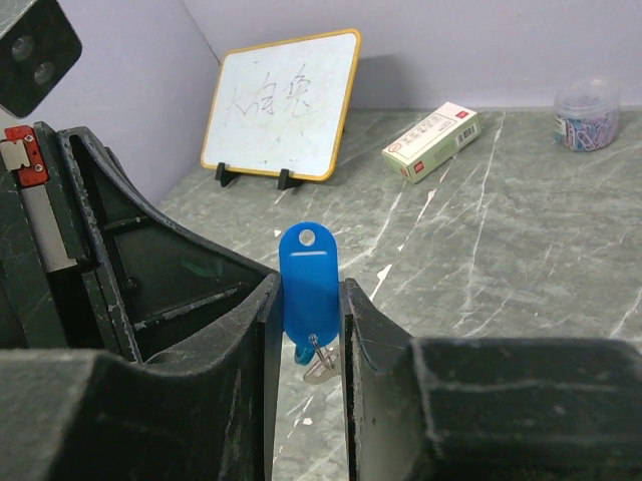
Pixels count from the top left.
1. how wide is the box, more than 90 mm?
No
2. What's the physical length of the box in mm? Digits only.
119
3. Tell me how far into the scene the blue tag @ (308,263) sits, measured from the camera. I need it in mm. Digits only.
148
4. camera to the whiteboard distance pls
I need it in mm. Digits only.
598
